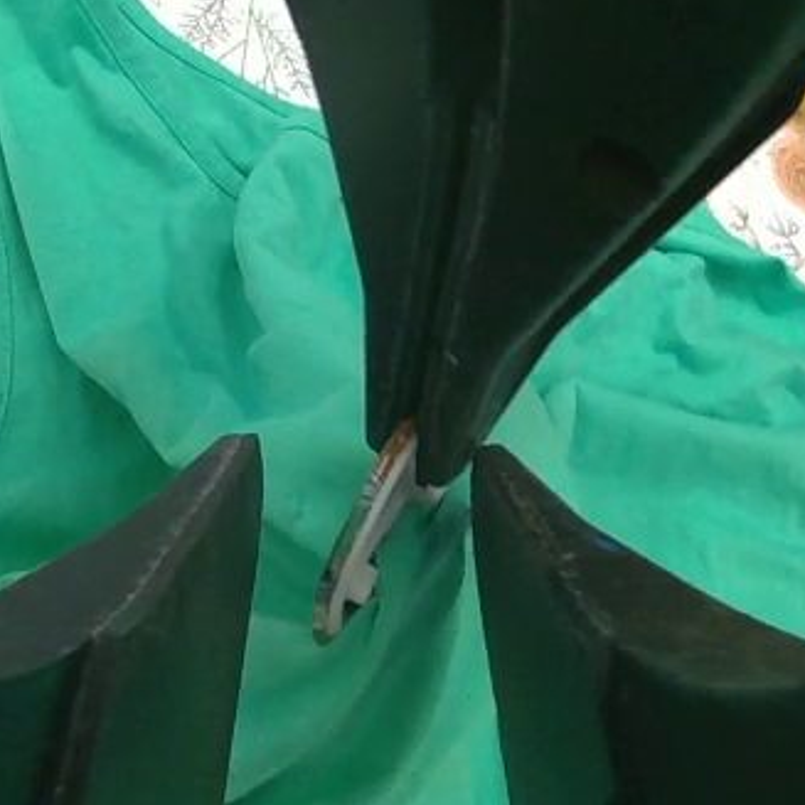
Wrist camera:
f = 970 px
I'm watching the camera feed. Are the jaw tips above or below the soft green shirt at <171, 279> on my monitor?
Below.

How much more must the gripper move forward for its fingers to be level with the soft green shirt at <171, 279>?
About 0.129 meters.

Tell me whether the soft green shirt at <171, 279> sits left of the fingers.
Yes.

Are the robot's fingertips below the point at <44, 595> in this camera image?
No.

